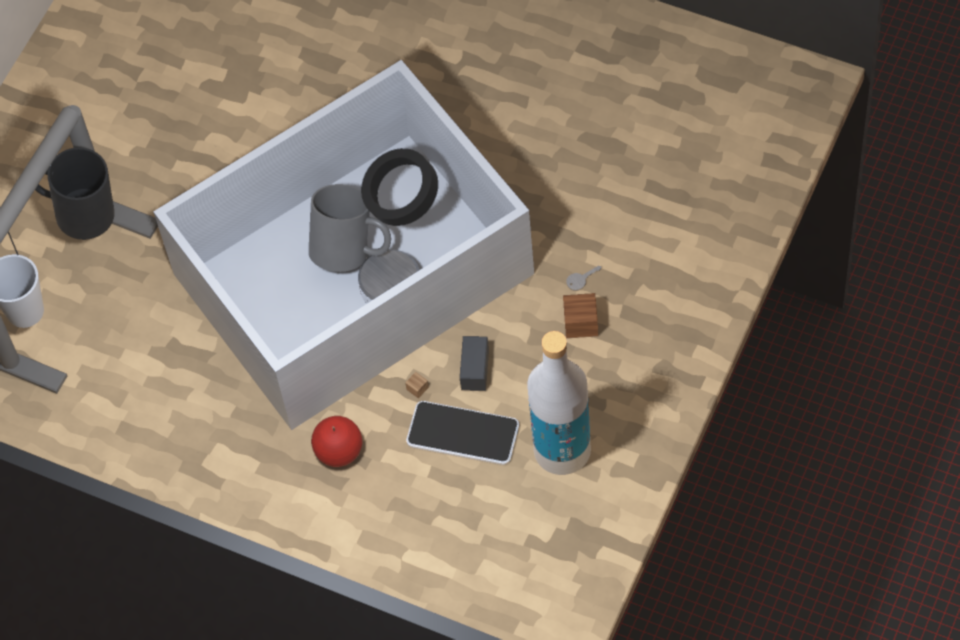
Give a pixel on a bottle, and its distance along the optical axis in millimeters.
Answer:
(559,409), 3385 millimeters

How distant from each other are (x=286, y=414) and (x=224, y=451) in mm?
102

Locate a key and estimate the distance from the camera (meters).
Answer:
[579,279], 3.686 meters

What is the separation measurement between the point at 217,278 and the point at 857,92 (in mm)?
947

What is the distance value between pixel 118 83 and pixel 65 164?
32.7 centimetres

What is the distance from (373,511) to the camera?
354.1cm

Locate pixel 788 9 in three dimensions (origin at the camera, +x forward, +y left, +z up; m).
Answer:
(3.784, -0.433, 0.436)

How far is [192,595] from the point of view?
3.263 metres

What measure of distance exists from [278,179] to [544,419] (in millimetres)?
552

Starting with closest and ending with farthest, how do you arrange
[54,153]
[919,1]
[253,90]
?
[54,153] → [253,90] → [919,1]

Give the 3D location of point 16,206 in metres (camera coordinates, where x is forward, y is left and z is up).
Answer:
(3.491, 0.601, 0.147)

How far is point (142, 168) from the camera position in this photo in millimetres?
3820

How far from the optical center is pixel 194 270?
3563 millimetres

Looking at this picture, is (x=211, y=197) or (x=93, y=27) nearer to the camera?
(x=211, y=197)

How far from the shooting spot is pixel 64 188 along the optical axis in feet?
11.951

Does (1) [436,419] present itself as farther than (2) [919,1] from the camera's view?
No

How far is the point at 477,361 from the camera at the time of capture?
3596 millimetres

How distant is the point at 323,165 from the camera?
147.03 inches

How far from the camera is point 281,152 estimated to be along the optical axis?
3644mm
